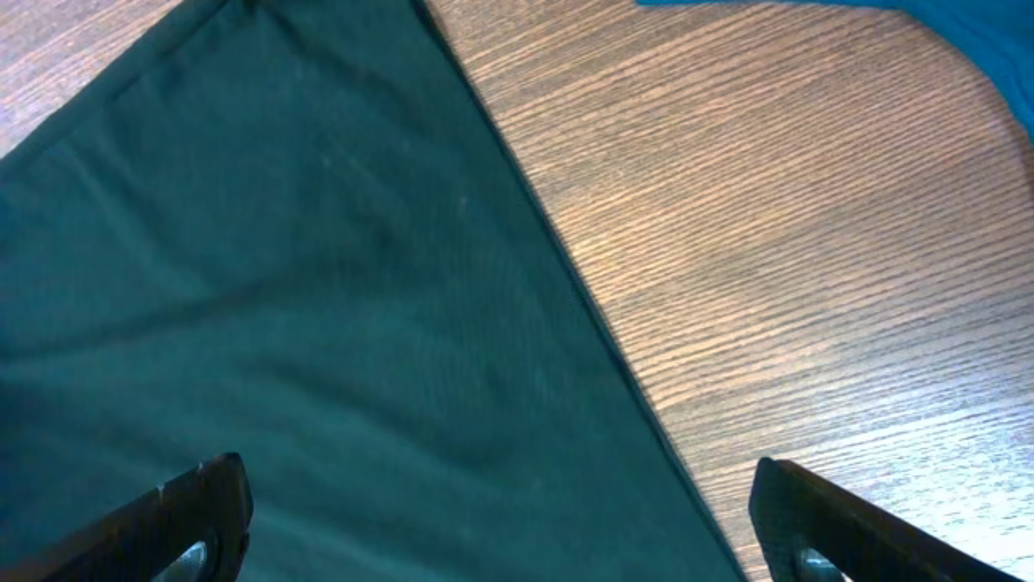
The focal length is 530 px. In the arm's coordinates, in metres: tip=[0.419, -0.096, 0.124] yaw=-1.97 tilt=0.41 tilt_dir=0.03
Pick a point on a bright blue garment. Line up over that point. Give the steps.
Bright blue garment: at (999, 50)
Where the gripper would land: (567, 352)
Offset right in the image: about 0.148 m
Offset up in the image: about 0.114 m
Image right, in the arm's axes = (cos(yaw), sin(yaw)) = (cos(-1.97), sin(-1.97)) = (-0.389, -0.921)
Image up, in the arm's axes = (-sin(yaw), cos(yaw)) = (0.921, -0.389)
Move = offset right * image right + offset up * image up = 0.148 * (-0.389, -0.921) + 0.114 * (0.921, -0.389) = (0.047, -0.181) m
Target = tip + move = (0.419, -0.096) + (0.047, -0.181) = (0.466, -0.277) m
Length of the move = sqrt(0.047^2 + (-0.181)^2) = 0.187 m
Already lined up (within 0.02 m)? 0.187 >= 0.02, so no
